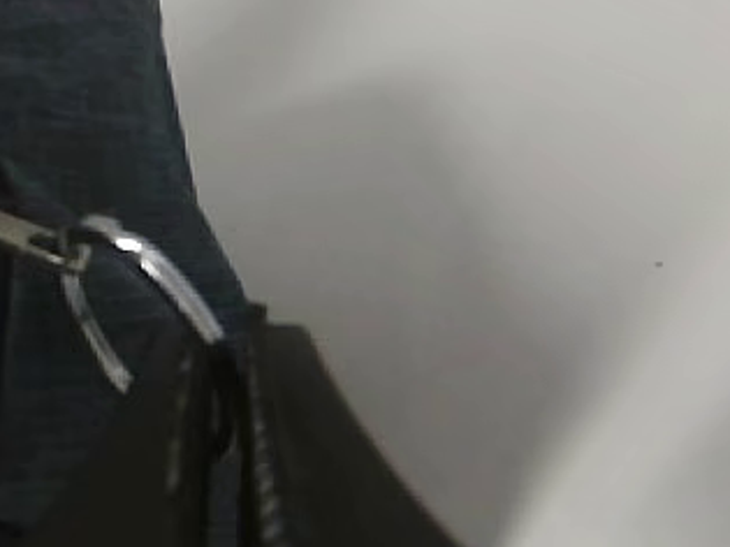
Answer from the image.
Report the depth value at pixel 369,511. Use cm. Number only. 8.4
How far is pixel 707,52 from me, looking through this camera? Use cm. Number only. 24.2
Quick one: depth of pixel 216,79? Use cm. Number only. 31.3
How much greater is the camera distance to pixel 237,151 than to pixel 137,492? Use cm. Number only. 21.1
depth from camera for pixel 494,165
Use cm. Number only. 25.3
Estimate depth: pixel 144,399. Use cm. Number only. 9.8
